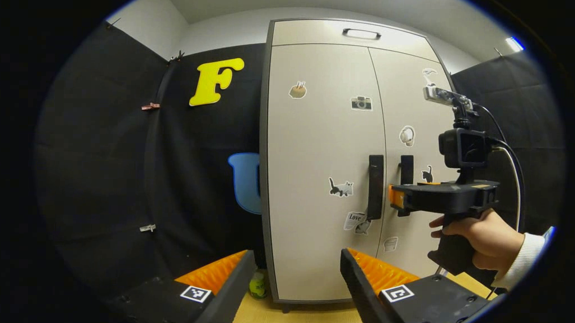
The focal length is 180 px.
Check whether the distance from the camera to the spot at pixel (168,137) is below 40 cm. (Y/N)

N.

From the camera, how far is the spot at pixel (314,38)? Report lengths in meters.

0.376 m.

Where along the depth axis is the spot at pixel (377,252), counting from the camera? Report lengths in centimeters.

35.3 cm.

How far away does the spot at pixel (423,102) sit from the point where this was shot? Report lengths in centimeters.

34.1 cm.

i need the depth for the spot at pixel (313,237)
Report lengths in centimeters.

37.2 cm.

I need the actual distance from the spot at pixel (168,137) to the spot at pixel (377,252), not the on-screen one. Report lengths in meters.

1.049 m.

